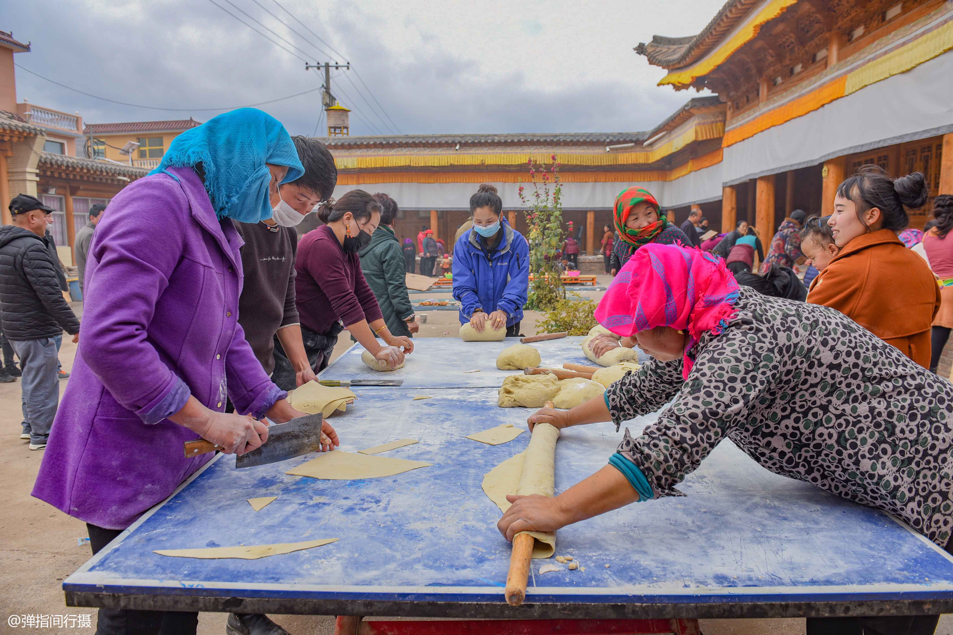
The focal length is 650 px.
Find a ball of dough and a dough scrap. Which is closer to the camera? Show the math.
Ball of dough: at (528, 390), depth ≈ 232.5 cm
Dough scrap: at (244, 549), depth ≈ 137.8 cm
Depths: 137.8 < 232.5
Closer: dough scrap
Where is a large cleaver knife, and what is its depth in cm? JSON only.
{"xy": [276, 442], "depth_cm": 179.3}
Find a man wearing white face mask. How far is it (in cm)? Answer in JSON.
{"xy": [278, 269], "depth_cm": 236.1}
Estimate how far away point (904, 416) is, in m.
1.45
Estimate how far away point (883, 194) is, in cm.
214.0
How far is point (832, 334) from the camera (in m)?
1.46
